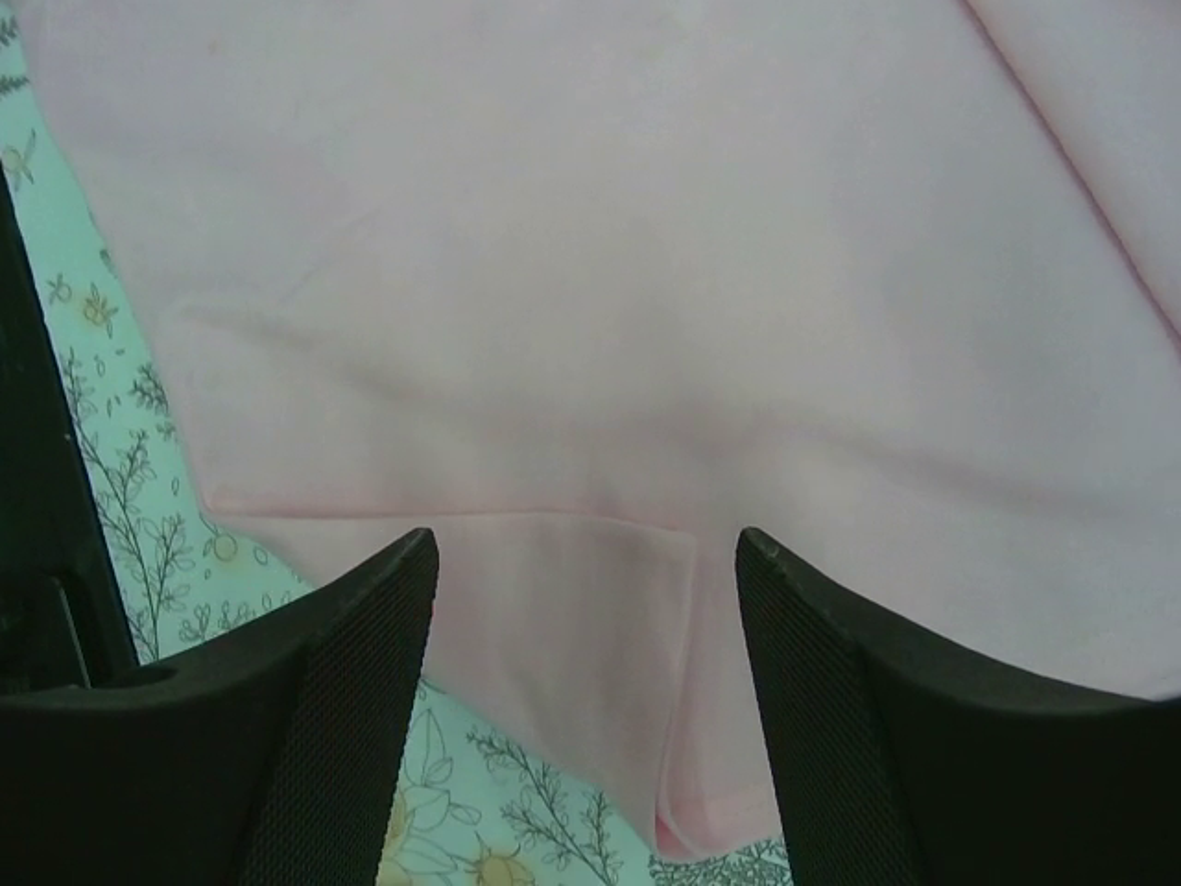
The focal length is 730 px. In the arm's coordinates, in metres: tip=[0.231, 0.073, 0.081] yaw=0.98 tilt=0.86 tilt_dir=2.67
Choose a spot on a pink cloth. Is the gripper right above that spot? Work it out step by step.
Pink cloth: at (587, 290)
Spot straight below the gripper: (621, 510)
Offset right in the image ≈ -0.011 m
Offset up in the image ≈ 0.066 m
Image right, in the arm's axes = (cos(yaw), sin(yaw)) = (cos(0.98), sin(0.98)) = (0.557, 0.830)
Image up, in the arm's axes = (-sin(yaw), cos(yaw)) = (-0.830, 0.557)
Move = offset right × image right + offset up × image up = -0.011 × (0.557, 0.830) + 0.066 × (-0.830, 0.557) = (-0.061, 0.028) m
Target = tip + move = (0.231, 0.073) + (-0.061, 0.028) = (0.170, 0.101) m
Distance to move = √((-0.061)² + 0.028²) = 0.067 m
Lined up (within 0.02 m)? 0.067 ≥ 0.02, so no
